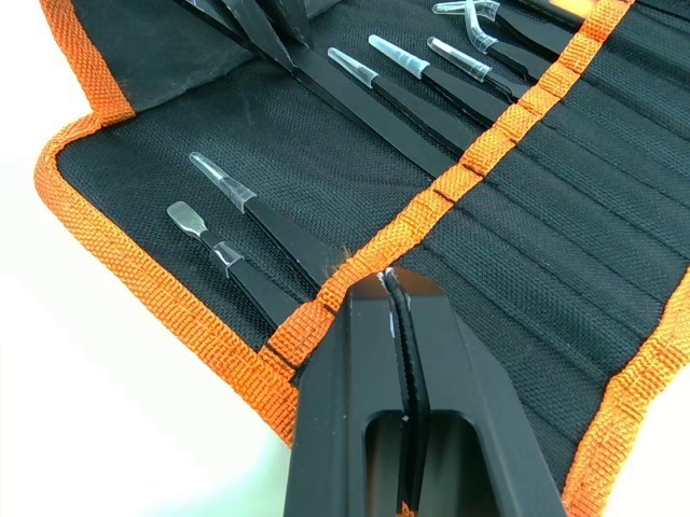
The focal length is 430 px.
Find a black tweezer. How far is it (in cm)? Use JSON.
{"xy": [472, 101], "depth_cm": 13.6}
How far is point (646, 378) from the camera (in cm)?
9.4
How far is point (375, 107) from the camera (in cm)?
13.8
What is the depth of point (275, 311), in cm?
10.3
